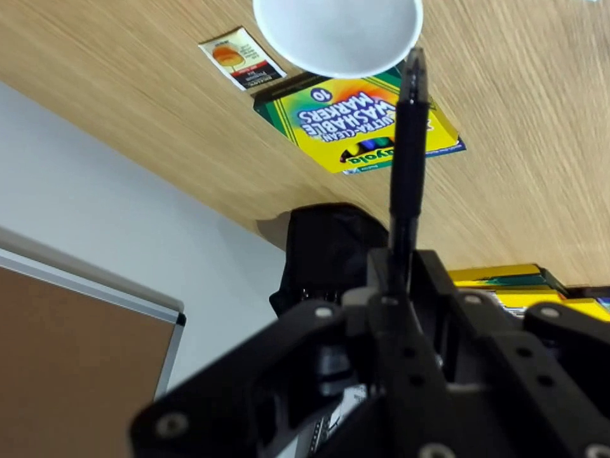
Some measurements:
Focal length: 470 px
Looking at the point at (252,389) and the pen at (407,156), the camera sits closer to the point at (252,389).
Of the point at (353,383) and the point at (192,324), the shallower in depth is the point at (353,383).
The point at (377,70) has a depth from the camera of 0.290 m.
